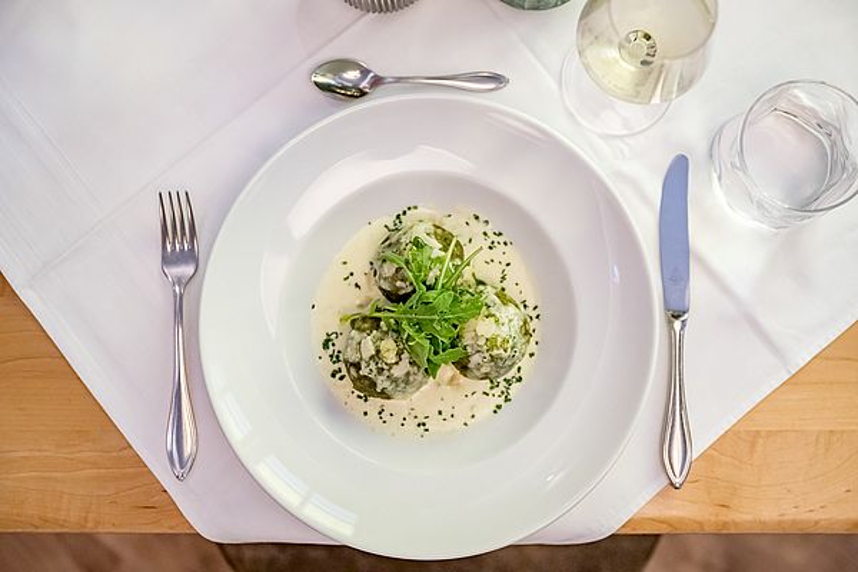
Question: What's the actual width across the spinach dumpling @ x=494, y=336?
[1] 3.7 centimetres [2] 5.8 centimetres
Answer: [2]

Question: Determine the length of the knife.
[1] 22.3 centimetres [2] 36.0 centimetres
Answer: [1]

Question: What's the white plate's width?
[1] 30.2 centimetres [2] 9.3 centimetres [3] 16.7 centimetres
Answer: [1]

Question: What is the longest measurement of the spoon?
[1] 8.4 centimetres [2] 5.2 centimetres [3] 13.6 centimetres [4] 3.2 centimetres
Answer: [3]

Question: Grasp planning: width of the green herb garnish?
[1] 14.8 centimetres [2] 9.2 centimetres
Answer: [2]

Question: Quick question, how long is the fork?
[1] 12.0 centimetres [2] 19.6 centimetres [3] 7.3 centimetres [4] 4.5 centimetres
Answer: [2]

